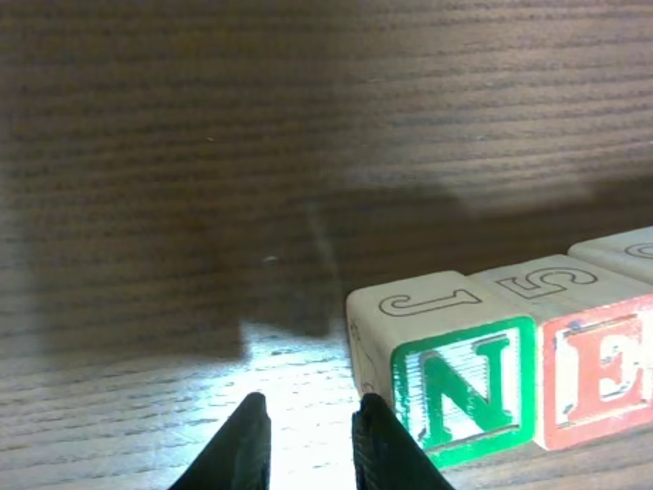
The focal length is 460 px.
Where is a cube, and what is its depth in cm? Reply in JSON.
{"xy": [442, 340], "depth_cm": 8.4}
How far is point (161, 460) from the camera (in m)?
0.11
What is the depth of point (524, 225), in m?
0.12
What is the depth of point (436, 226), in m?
0.11
